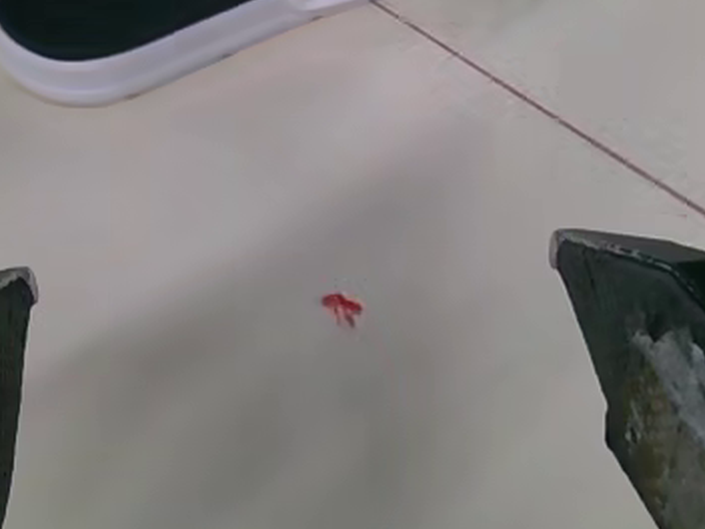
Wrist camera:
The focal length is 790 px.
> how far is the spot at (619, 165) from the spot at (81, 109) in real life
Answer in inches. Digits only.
8.0
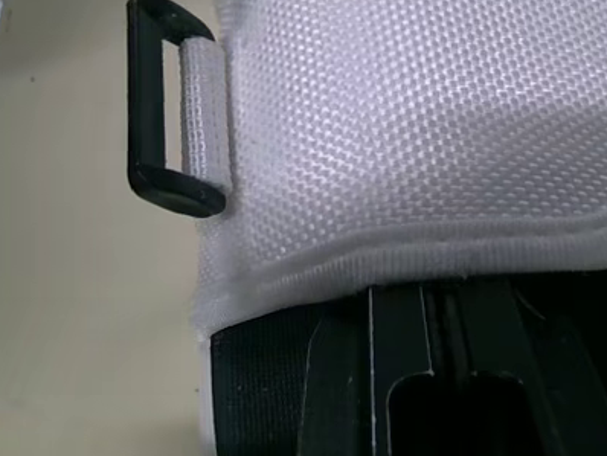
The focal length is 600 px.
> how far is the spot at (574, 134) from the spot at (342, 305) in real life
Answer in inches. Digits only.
1.6
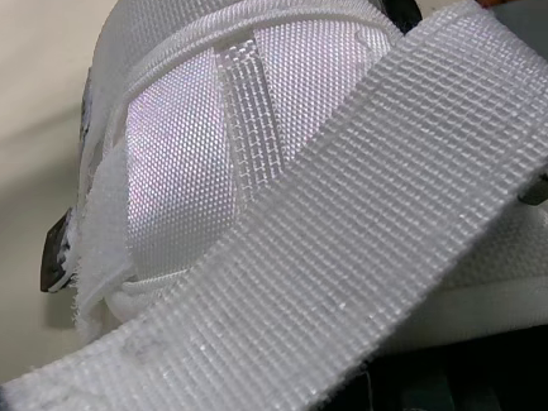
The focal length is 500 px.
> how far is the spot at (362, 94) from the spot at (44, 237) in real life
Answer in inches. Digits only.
5.2
